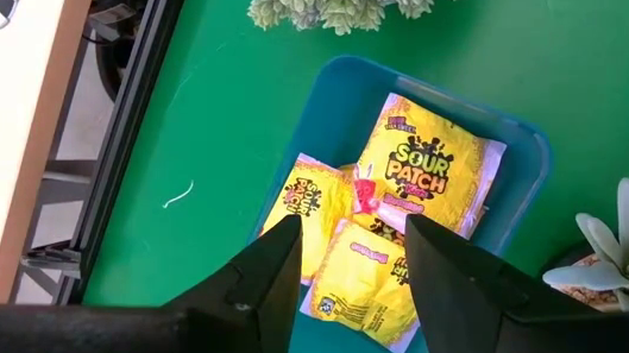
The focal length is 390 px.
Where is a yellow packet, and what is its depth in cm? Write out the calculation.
Position in the image: (316, 193)
Opposite edges: (275, 203), (332, 232)
Size in pixels = sqrt((332 - 275)**2 + (232 - 203)**2) = 64 px
True size ~ 4.2 cm
Distance from the camera = focal length * true size / size in pixels = 390 * 4.2 / 64 = 25.6 cm
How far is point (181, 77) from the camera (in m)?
0.345
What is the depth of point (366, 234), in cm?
24.6
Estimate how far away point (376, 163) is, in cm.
24.6
